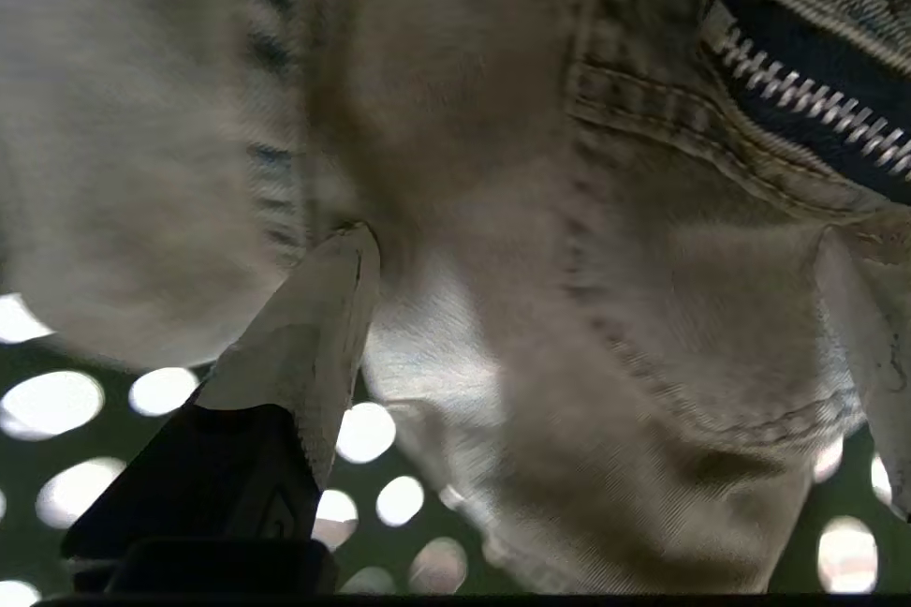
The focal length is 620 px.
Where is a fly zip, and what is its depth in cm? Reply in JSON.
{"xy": [888, 132], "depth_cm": 11.7}
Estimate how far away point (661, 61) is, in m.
0.12
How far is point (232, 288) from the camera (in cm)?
14.1
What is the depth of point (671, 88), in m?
0.12
